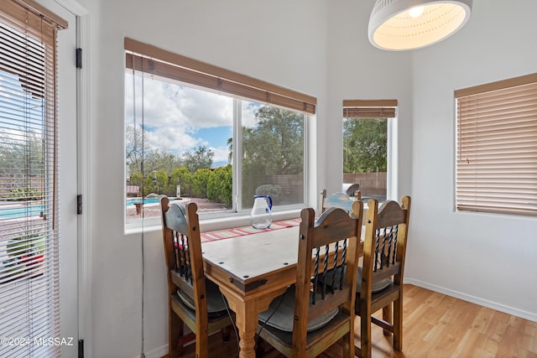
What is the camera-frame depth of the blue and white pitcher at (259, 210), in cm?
188.4
